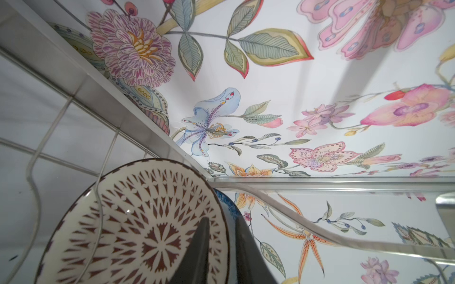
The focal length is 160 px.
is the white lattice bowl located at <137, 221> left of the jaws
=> yes
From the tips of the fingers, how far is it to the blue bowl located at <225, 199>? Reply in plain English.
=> The blue bowl located at <225, 199> is 92 millimeters away.
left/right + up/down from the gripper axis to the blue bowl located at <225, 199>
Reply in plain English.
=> To center the blue bowl located at <225, 199> on the tool axis, the gripper moves 6 millimeters to the right and 57 millimeters down.
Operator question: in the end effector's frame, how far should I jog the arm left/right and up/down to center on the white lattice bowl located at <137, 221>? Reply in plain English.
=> The alignment correction needed for the white lattice bowl located at <137, 221> in the gripper's own frame is 73 millimeters to the left and 41 millimeters down.
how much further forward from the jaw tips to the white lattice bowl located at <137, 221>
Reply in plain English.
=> Around 33 millimeters to go.
